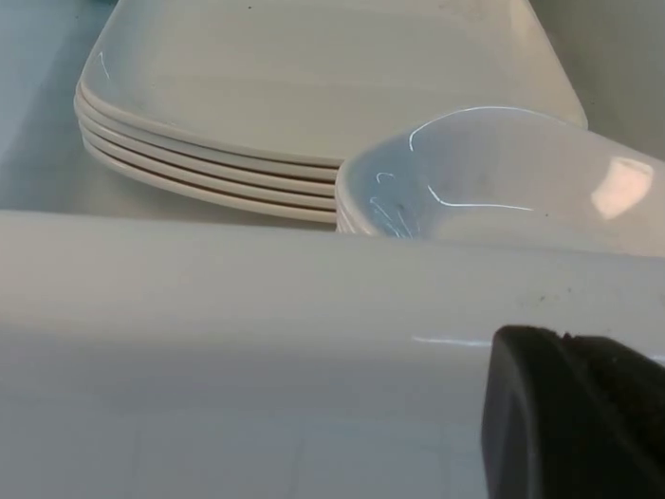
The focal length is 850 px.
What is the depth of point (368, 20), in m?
0.51
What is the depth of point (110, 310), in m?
0.14
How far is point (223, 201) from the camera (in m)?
0.37
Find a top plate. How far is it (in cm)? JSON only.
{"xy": [273, 59], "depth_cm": 46.0}
